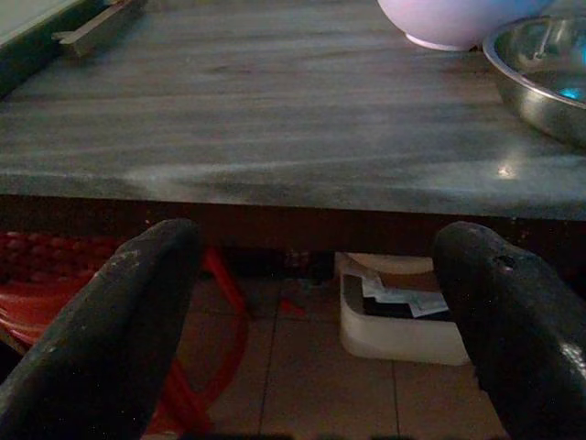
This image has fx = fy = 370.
What is the distance between the camera and the spot at pixel x=570, y=218 in mm? Roughly is fine. Number only.
171
depth from camera for the spot at pixel x=368, y=223
Give it in mm. Roughly is fine. Number only.
183
I need to know: is the spot at pixel x=565, y=165 nearer the camera than the spot at pixel x=378, y=393 is? Return a boolean.
true
Does the spot at pixel x=100, y=94 appear closer to the camera than the spot at pixel x=323, y=132 in this picture? Return a boolean.
false
What is the depth value of the spot at pixel x=415, y=310 in mm? Roughly is fine. Number only.
696
